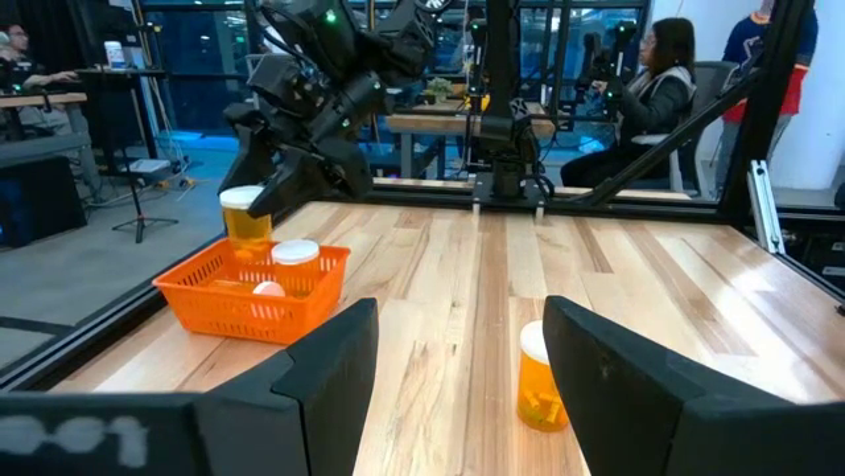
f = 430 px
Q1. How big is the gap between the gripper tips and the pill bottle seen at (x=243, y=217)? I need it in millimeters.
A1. 359 millimeters

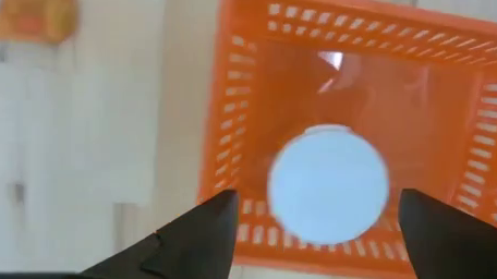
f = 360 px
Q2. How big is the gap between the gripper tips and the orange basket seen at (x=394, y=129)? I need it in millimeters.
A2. 104 millimeters

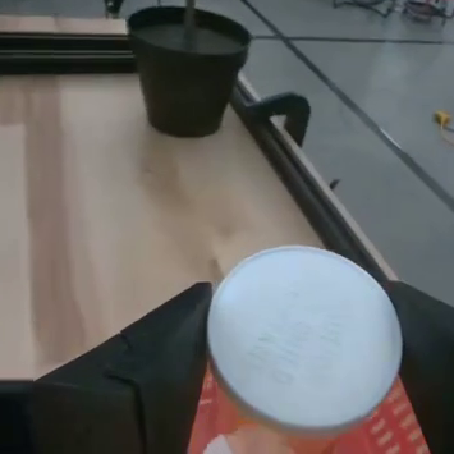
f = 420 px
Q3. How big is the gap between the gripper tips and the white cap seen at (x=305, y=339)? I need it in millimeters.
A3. 12 millimeters

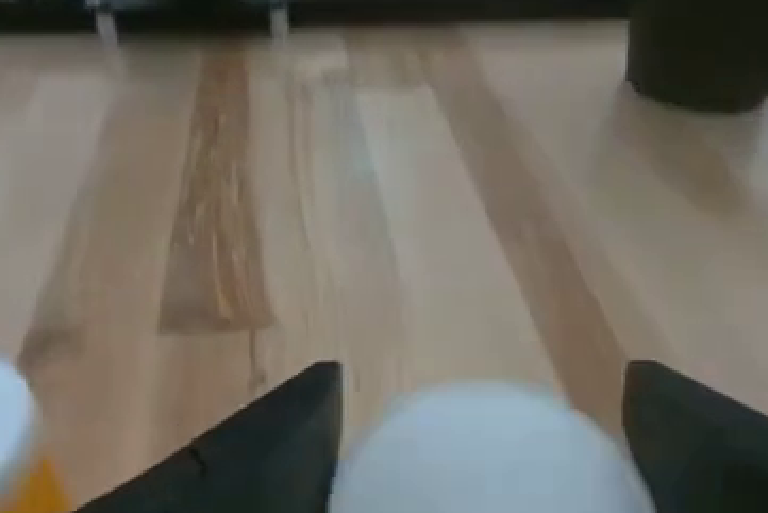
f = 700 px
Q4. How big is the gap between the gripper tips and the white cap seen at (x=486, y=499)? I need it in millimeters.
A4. 25 millimeters

